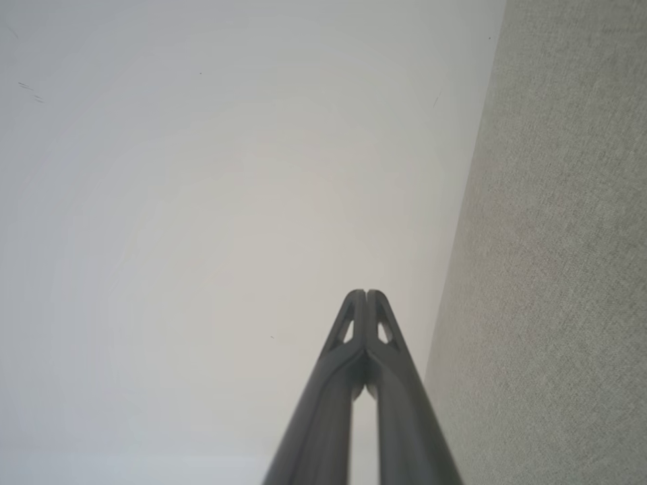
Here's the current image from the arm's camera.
Input: camera to the surface at (91, 17) distance pls
No need to be exact.
Output: Roughly 17 inches.
Input: Is the surface at (387, 236) less than 50 inches from the camera?
Output: Yes.
Input: Q: distance between the surface at (387, 236) and the surface at (109, 378)? No need to be exact.
Output: Roughly 24 inches.
